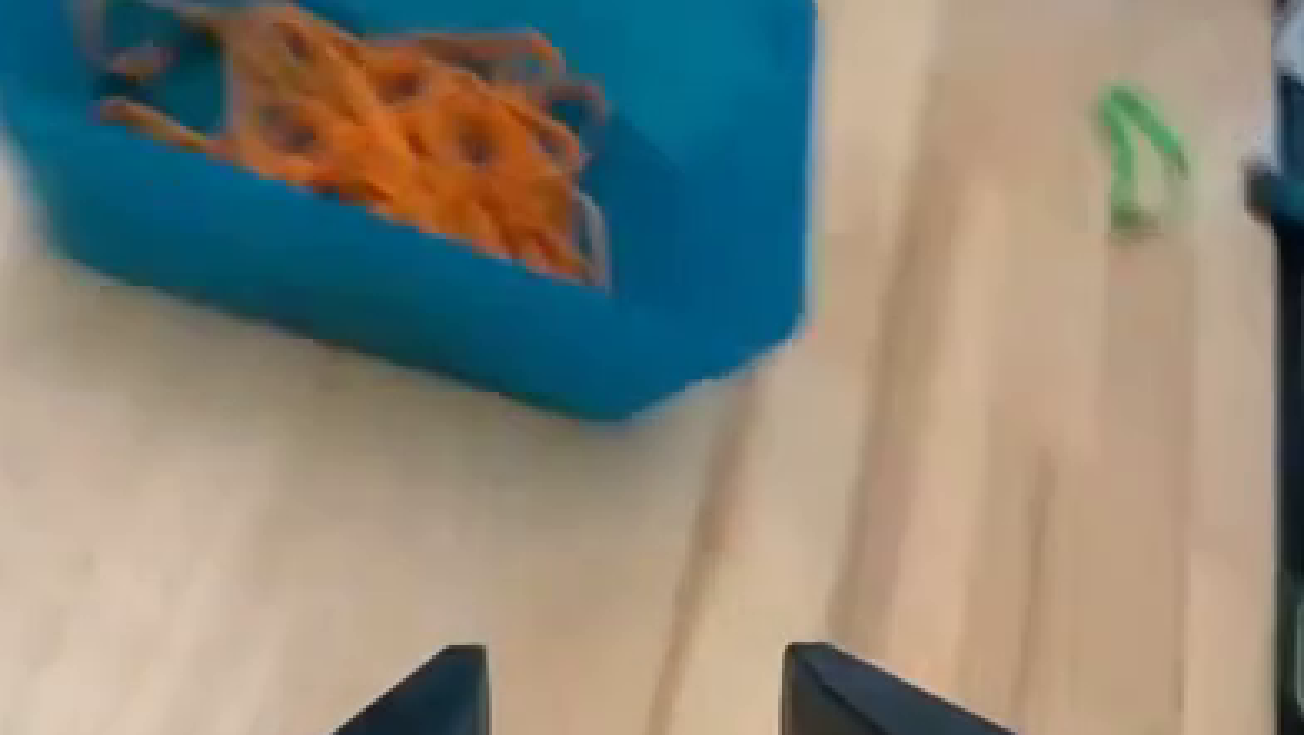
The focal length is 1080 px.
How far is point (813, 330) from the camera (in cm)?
34.4
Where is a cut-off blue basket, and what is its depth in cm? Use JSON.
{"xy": [670, 8], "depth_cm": 30.7}
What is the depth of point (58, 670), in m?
0.233
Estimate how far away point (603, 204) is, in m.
0.323
